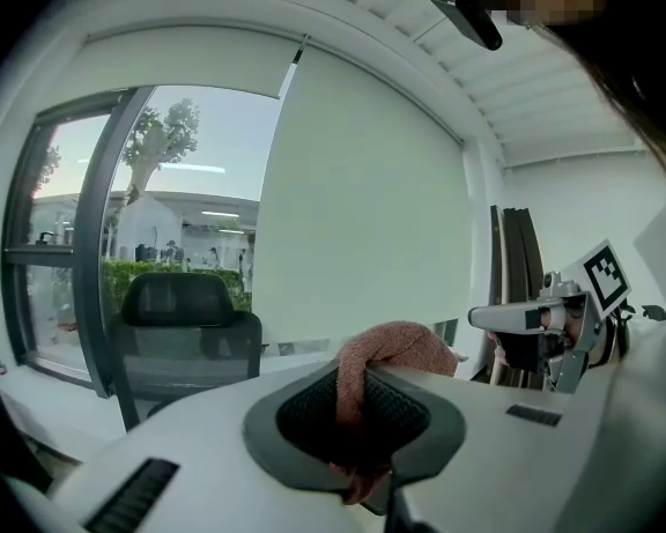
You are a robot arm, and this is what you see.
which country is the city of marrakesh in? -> morocco
What depth does the camera see the spot near <385, 348> at in inches? -> Roughly 4.0 in.
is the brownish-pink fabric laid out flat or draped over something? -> draped over something
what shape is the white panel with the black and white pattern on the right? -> roughly square
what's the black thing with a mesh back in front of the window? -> an office chair
